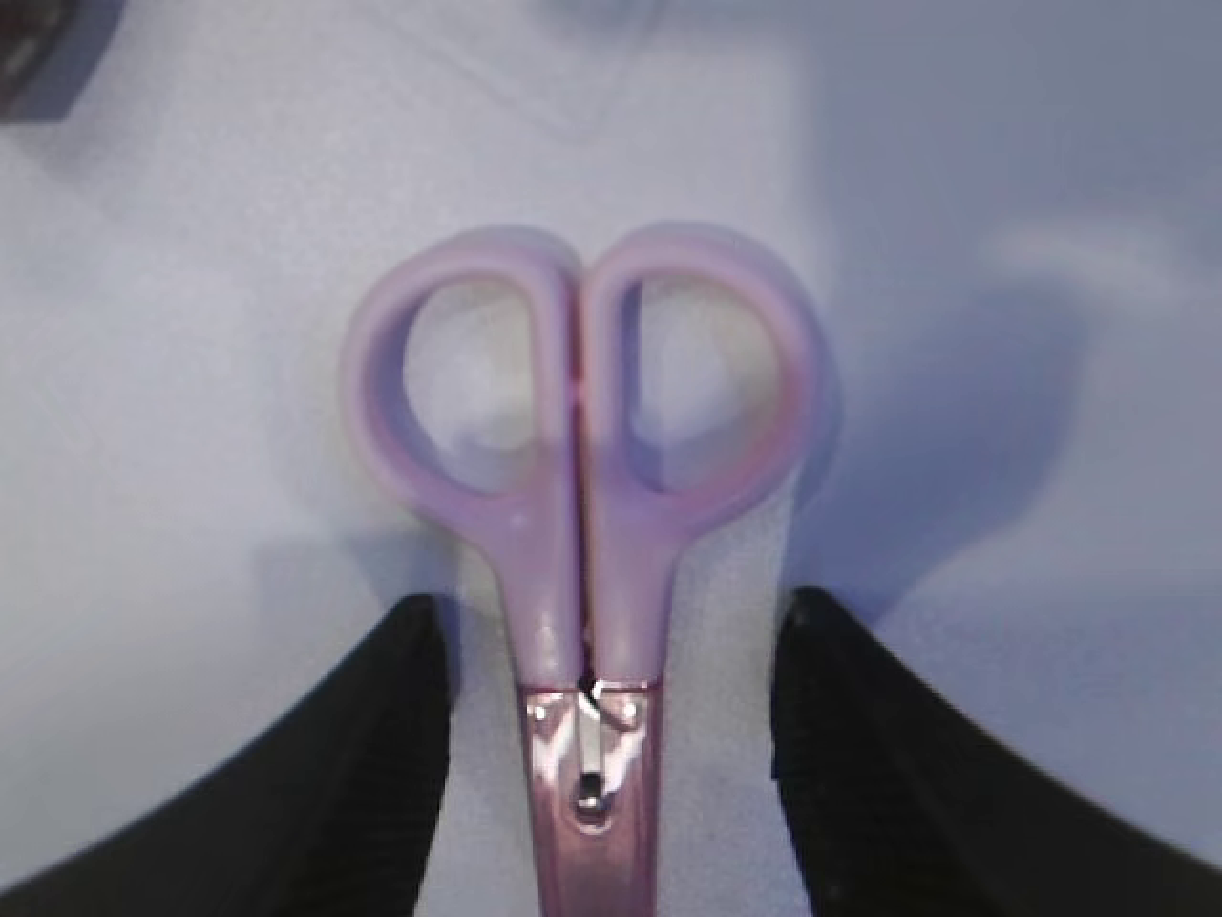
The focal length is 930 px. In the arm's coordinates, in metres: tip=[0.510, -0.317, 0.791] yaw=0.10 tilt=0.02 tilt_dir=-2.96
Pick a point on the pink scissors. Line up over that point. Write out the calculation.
Pink scissors: at (583, 478)
Spot straight below the gripper: (606, 619)
Offset right in the image ≈ -0.003 m
Offset up in the image ≈ 0.022 m
Image right, in the arm's axes = (cos(yaw), sin(yaw)) = (cos(0.10), sin(0.10)) = (0.995, 0.100)
Image up, in the arm's axes = (-sin(yaw), cos(yaw)) = (-0.100, 0.995)
Move = offset right × image right + offset up × image up = -0.003 × (0.995, 0.100) + 0.022 × (-0.100, 0.995) = (-0.005, 0.022) m
New position = tip + move = (0.510, -0.317) + (-0.005, 0.022) = (0.505, -0.295) m
Length of the move = √((-0.005)² + 0.022²) = 0.023 m
Lined up before the move (within 0.02 m)? 0.023 ≥ 0.02, so no
